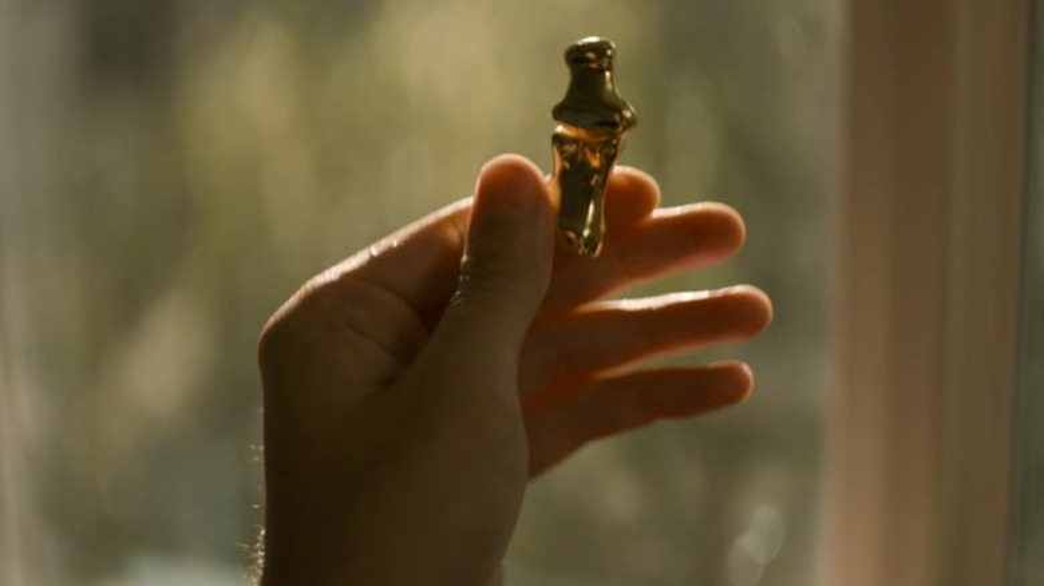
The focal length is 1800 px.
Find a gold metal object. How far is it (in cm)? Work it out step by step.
Pixel: (588, 143)
Opposite edges: (577, 253), (596, 36)
Span in the image = √((596 - 577)² + (253 - 36)²) = 218 px
True span ≈ 5.4 cm
Distance from the camera = focal length · true span / span in the image = 1800 · 5.4 / 218 = 44.6 cm
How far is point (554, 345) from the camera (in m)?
0.504
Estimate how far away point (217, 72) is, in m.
0.645
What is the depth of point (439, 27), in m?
0.590
